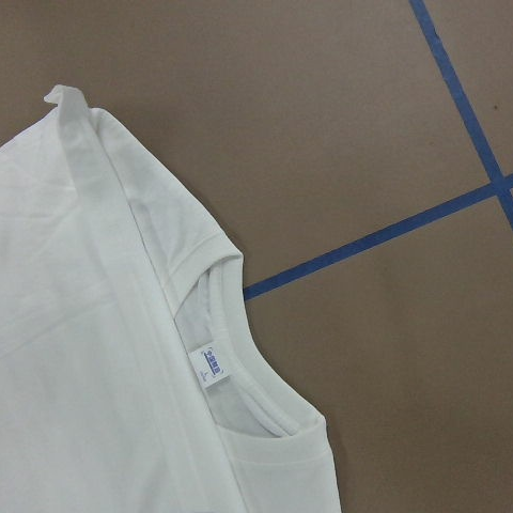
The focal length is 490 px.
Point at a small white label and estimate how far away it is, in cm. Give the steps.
Location: (207, 362)
Edges: (200, 347), (217, 380)
Apparent span = sqrt((217 - 200)**2 + (380 - 347)**2) = 37 px
Physical span ~ 2.9 cm
Distance from the camera = focal length * physical span / apparent span = 490 * 2.9 / 37 = 38.4 cm
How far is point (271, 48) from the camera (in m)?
0.407
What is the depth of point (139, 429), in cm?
39.5
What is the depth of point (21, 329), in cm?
41.3
